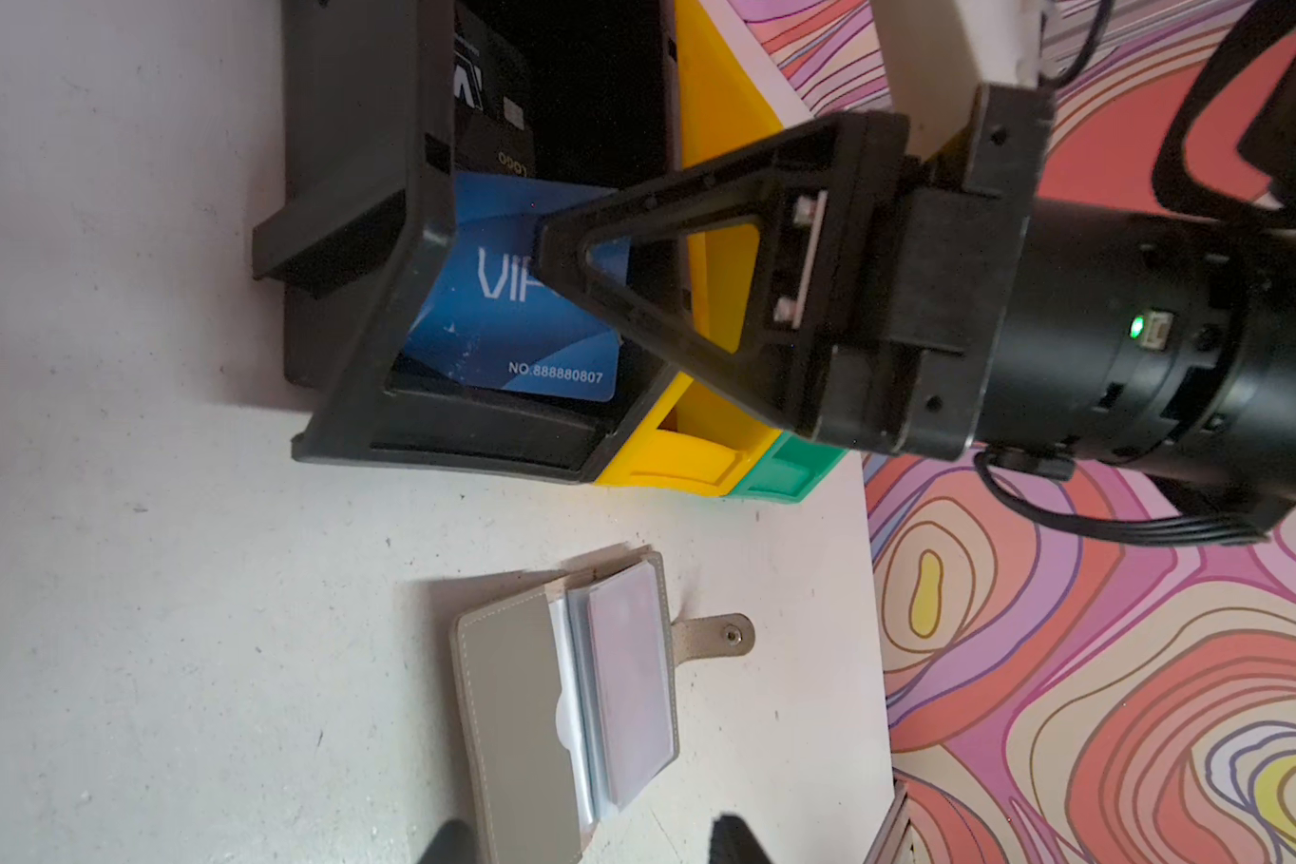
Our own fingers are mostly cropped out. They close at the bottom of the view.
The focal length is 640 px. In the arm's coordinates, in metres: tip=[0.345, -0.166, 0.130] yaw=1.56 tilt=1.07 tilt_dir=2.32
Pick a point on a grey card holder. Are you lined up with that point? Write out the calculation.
Grey card holder: pixel (524, 722)
Where the gripper would land, going straight down: (213, 761)
Offset right in the image ≈ 0.102 m
Offset up in the image ≈ -0.002 m
Image right, in the arm's axes = (cos(yaw), sin(yaw)) = (cos(1.56), sin(1.56)) = (0.011, 1.000)
Image up, in the arm's axes = (-sin(yaw), cos(yaw)) = (-1.000, 0.011)
Move = offset right · image right + offset up · image up = 0.102 · (0.011, 1.000) + (-0.002) · (-1.000, 0.011) = (0.003, 0.102) m
Goal = tip + move = (0.345, -0.166) + (0.003, 0.102) = (0.348, -0.064) m
Distance to move = √(0.003² + 0.102²) = 0.102 m
Lined up (within 0.02 m)? 0.102 ≥ 0.02, so no
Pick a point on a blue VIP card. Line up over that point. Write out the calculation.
Blue VIP card: pixel (505, 328)
Where the gripper would land, going straight down: (213, 761)
Offset right in the image ≈ 0.043 m
Offset up in the image ≈ 0.110 m
Image right, in the arm's axes = (cos(yaw), sin(yaw)) = (cos(1.56), sin(1.56)) = (0.011, 1.000)
Image up, in the arm's axes = (-sin(yaw), cos(yaw)) = (-1.000, 0.011)
Move = offset right · image right + offset up · image up = 0.043 · (0.011, 1.000) + 0.110 · (-1.000, 0.011) = (-0.110, 0.044) m
Goal = tip + move = (0.345, -0.166) + (-0.110, 0.044) = (0.235, -0.122) m
Distance to move = √((-0.110)² + 0.044²) = 0.118 m
Lined up before moving (within 0.02 m)? 0.118 ≥ 0.02, so no
